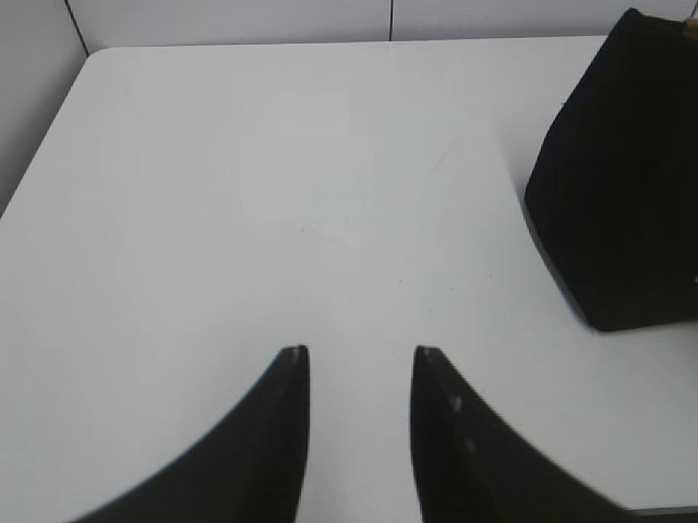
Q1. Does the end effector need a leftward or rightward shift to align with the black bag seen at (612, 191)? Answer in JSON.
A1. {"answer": "right"}

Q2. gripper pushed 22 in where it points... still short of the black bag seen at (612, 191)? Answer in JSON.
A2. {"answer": false}

